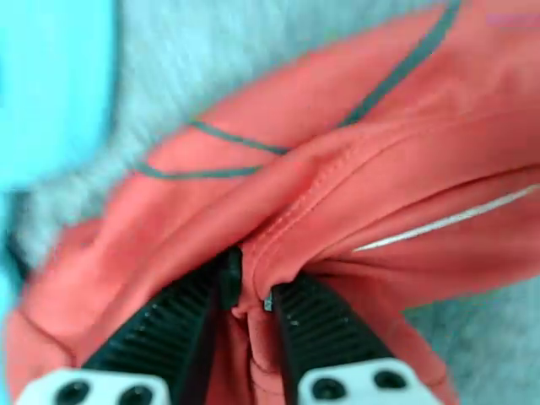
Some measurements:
the spot at (13, 213) camera range:
6 inches
depth to the spot at (57, 129):
5 inches
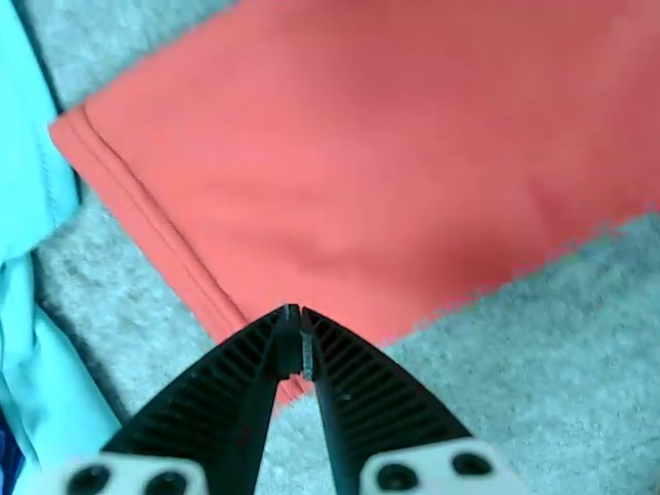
the spot at (42, 443) camera range:
8 inches
depth to the spot at (407, 273):
8 inches
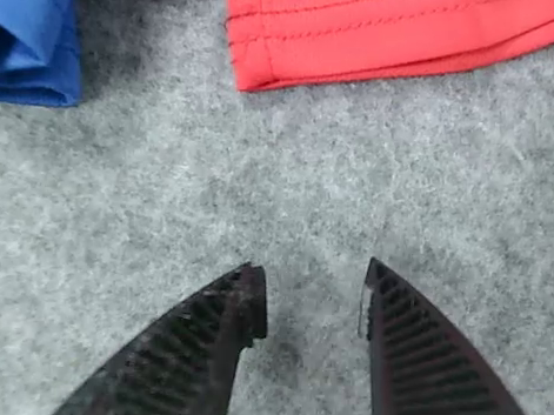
the spot at (19, 108) camera range:
5 inches
depth to the spot at (444, 265):
5 inches
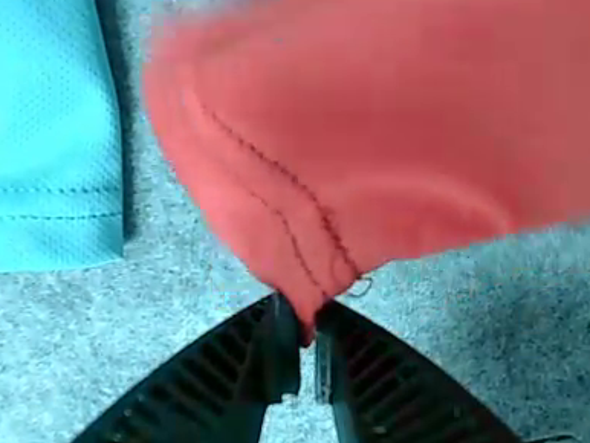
the spot at (355, 364) camera range:
4 inches
depth to the spot at (326, 283):
5 inches
